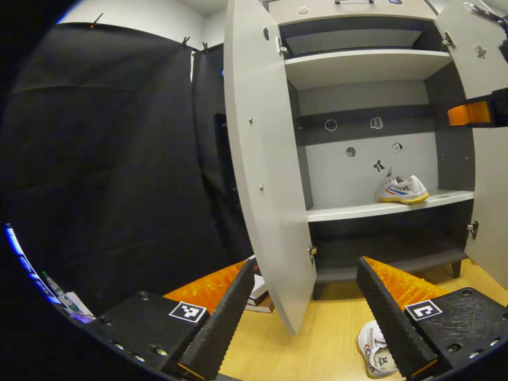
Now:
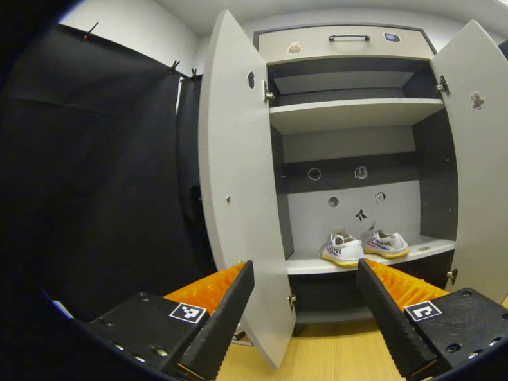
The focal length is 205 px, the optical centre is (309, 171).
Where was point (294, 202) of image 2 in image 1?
[312, 153]
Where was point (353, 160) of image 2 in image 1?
[368, 111]
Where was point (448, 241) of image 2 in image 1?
[467, 192]
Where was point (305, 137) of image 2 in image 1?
[319, 91]
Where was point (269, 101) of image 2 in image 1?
[284, 55]
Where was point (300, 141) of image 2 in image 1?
[315, 95]
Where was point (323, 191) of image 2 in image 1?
[340, 141]
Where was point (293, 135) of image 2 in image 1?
[308, 89]
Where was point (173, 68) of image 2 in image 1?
[184, 43]
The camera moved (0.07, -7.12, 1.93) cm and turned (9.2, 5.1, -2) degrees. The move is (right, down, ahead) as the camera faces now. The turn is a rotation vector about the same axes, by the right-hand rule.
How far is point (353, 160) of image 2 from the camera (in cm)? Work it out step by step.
Same point in image 1: (368, 111)
Lens distortion: too large to triangulate
Estimated depth ≈ 69.0 cm
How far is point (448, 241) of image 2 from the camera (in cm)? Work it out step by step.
Same point in image 1: (467, 192)
Lens distortion: too large to triangulate
Estimated depth ≈ 44.2 cm
